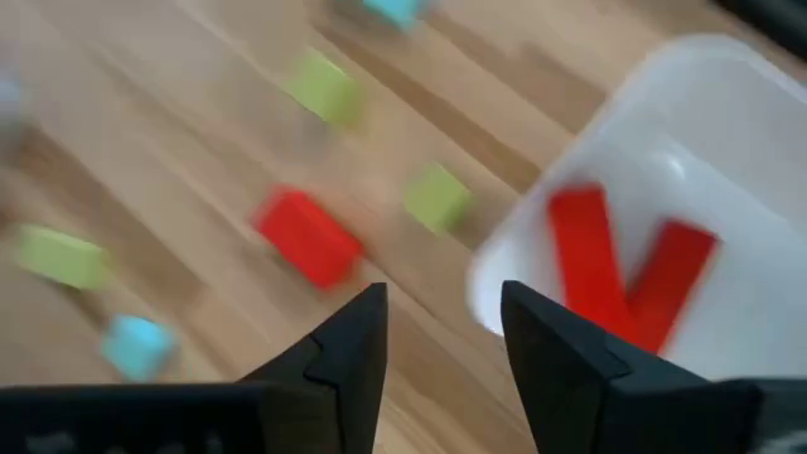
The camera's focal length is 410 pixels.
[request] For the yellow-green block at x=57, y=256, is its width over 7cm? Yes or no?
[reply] no
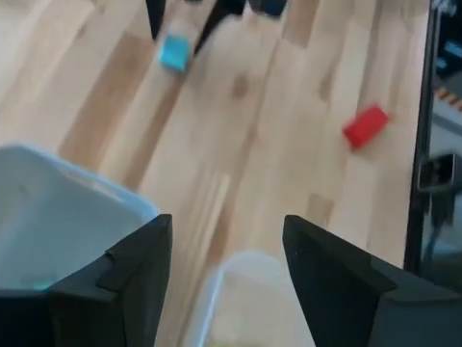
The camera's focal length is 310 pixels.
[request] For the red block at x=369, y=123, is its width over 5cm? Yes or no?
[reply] no
